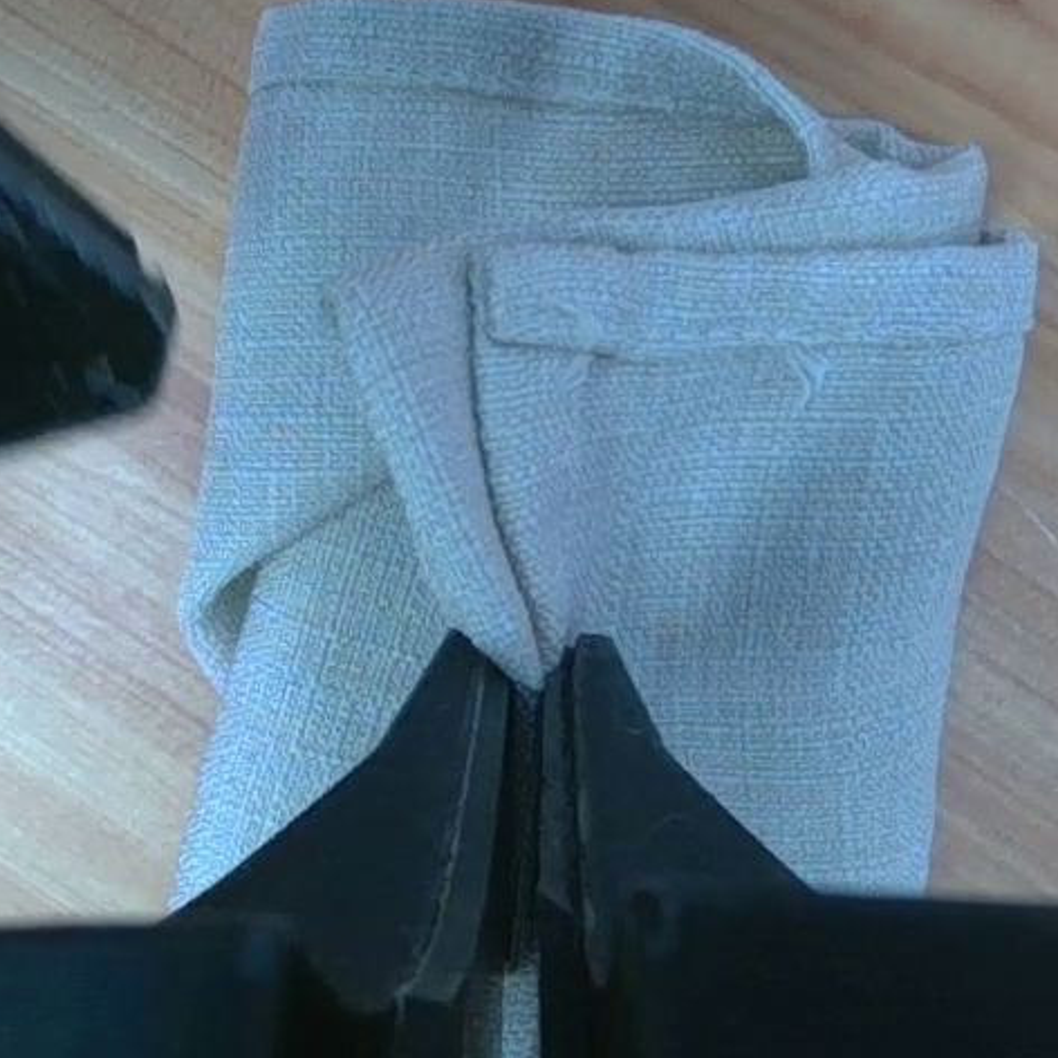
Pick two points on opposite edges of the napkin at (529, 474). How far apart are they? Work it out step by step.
Physical size ~ 8.7 cm
Opposite edges: (209, 432), (976, 533)
Size in pixels = sqrt((976 - 209)**2 + (533 - 432)**2) = 774 px
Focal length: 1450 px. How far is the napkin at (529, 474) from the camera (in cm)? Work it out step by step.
Distance = focal length * physical size / size in pixels = 1450 * 8.7 / 774 = 16.3 cm
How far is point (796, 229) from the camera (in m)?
0.14
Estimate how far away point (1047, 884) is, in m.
0.18
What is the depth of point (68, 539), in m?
0.19
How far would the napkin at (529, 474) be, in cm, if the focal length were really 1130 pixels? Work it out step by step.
Distance = focal length * physical size / size in pixels = 1130 * 8.7 / 774 = 12.7 cm
